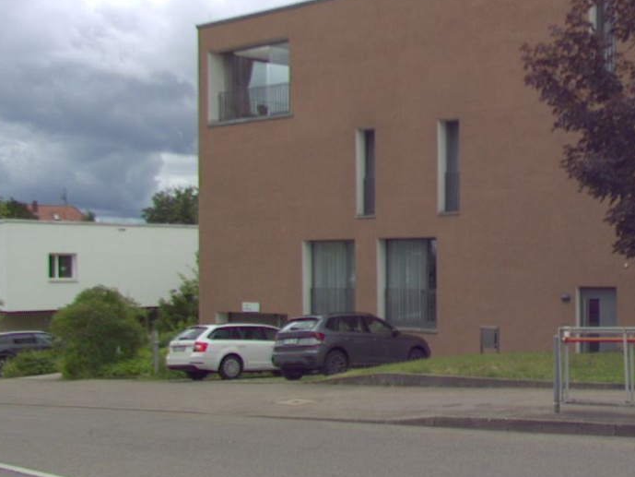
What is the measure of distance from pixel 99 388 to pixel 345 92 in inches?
424

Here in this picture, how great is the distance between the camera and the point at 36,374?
37.0m

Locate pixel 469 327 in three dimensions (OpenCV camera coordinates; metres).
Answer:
(4.15, 2.36, 25.10)

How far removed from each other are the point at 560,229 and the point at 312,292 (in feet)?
31.2

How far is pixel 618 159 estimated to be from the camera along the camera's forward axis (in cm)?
1701

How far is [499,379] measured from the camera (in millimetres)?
15737

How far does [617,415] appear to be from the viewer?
10.9 meters

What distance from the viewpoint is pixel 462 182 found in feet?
83.3

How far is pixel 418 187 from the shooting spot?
86.7 ft

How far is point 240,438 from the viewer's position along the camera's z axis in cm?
1243

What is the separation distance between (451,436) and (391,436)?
75 centimetres

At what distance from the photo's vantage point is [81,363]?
102 feet

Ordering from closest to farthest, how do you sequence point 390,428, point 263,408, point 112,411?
1. point 390,428
2. point 263,408
3. point 112,411

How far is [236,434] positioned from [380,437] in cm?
238

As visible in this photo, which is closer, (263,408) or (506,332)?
(263,408)

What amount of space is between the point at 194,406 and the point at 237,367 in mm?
6540

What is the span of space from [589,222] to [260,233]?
12.1 meters

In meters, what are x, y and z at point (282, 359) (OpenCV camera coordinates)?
(-0.75, 2.69, 21.73)

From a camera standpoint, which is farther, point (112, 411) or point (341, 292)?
point (341, 292)

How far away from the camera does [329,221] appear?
1138 inches

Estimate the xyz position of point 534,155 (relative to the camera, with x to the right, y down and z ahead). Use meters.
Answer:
(5.64, -2.14, 23.71)

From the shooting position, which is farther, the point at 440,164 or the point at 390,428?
the point at 440,164

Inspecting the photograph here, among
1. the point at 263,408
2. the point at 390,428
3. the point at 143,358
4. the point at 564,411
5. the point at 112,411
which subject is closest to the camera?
the point at 564,411
